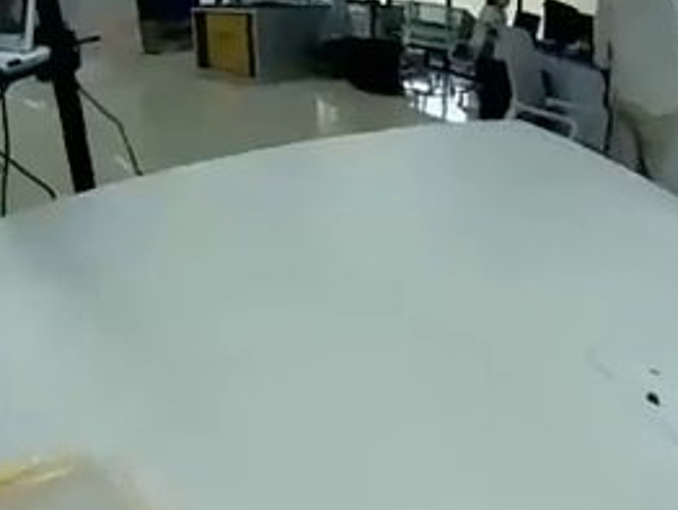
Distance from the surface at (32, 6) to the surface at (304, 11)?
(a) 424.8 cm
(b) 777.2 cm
(a)
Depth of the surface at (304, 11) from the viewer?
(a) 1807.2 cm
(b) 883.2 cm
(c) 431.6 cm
(c)
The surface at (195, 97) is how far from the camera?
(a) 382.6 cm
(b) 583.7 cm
(a)
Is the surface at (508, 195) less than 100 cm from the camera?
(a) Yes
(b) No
(a)
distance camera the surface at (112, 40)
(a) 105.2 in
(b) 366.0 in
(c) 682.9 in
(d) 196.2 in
(d)
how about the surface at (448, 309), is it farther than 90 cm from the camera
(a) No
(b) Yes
(a)
